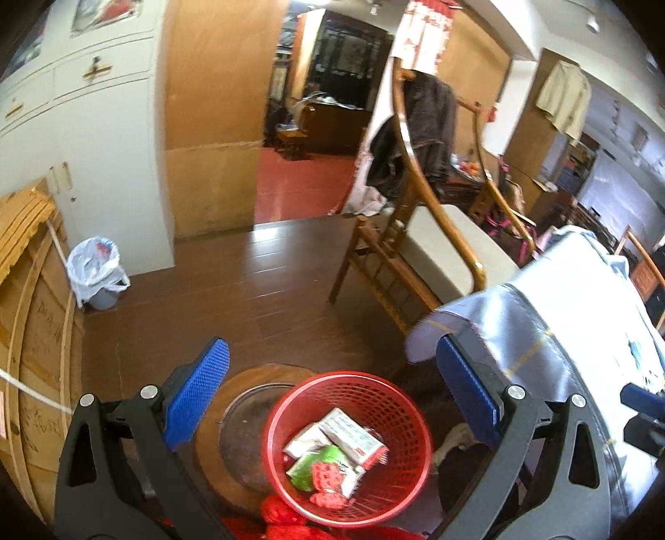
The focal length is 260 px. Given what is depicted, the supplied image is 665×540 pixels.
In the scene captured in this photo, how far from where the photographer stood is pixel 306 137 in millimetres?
2892

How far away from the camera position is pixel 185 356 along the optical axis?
2.558ft

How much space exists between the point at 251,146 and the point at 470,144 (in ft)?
6.803

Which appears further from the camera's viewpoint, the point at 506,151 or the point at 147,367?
the point at 506,151

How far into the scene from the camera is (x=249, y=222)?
1.565m

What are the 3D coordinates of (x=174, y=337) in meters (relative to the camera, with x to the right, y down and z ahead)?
(-0.604, 0.275, 0.817)

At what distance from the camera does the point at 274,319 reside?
40.23 inches

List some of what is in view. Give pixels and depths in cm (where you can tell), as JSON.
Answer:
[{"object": "wooden chair", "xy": [416, 266], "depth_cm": 74.9}, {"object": "white bag", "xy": [98, 274]}, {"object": "red mesh basket", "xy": [399, 399]}]

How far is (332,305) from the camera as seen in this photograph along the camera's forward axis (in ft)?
3.765

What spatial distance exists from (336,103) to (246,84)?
229.2 cm

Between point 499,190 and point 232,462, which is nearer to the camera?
point 232,462

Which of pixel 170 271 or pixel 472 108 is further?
pixel 170 271

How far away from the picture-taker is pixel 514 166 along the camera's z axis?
1.894 meters

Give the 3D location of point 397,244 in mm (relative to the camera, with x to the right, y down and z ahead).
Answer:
(194, -63, 751)

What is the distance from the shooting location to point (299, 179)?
233.8cm

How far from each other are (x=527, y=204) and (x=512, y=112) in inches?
36.80

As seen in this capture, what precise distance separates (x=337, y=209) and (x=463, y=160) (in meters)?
1.310

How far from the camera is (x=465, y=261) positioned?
547 millimetres
